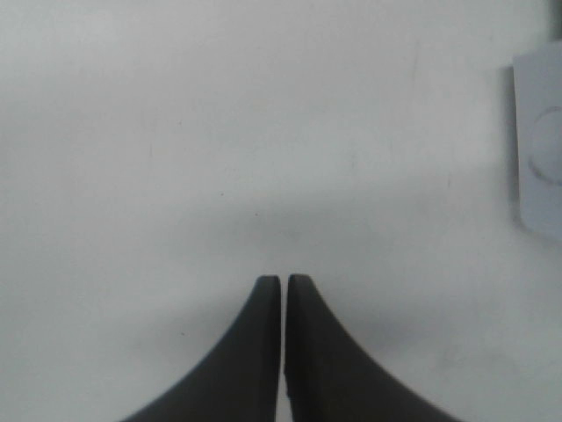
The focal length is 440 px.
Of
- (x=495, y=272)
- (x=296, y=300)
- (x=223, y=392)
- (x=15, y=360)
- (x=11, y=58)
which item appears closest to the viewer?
(x=223, y=392)

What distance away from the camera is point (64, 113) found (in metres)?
0.22

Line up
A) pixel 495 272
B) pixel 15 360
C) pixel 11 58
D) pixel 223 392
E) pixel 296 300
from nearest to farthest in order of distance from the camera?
pixel 223 392 < pixel 296 300 < pixel 11 58 < pixel 15 360 < pixel 495 272

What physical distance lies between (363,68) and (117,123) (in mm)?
134

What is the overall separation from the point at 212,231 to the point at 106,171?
6.4 centimetres

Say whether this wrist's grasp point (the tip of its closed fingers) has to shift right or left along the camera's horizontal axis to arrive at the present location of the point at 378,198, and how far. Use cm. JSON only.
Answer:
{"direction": "right", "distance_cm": 5.7}

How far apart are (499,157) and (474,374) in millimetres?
140

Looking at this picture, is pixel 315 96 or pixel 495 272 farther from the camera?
pixel 495 272

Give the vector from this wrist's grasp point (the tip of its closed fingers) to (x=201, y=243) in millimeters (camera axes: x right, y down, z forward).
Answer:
(-44, -4, 123)

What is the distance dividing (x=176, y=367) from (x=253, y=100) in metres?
0.16

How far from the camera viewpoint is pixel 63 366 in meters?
0.24

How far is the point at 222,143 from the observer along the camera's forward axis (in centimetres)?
23.6

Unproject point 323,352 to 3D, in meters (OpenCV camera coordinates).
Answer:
(0.008, 0.029, 0.081)

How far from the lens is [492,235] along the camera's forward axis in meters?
0.27

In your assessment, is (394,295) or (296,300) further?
(394,295)

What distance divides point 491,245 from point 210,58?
199 mm

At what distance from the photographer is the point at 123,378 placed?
0.25m

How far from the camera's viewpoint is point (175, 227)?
0.785ft

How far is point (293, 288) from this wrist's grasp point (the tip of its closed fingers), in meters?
0.01

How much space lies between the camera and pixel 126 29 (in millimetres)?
220

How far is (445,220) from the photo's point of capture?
264 mm

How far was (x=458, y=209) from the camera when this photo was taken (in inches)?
10.40

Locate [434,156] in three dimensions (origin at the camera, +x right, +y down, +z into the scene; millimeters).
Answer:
(89, -22, 256)

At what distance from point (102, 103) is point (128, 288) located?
0.10 metres

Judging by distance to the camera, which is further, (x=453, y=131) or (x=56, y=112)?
(x=453, y=131)

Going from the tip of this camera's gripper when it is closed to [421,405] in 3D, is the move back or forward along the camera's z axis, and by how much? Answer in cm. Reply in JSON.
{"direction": "back", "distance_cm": 5.6}

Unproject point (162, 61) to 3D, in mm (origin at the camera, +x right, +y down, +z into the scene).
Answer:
(-61, -68, 225)
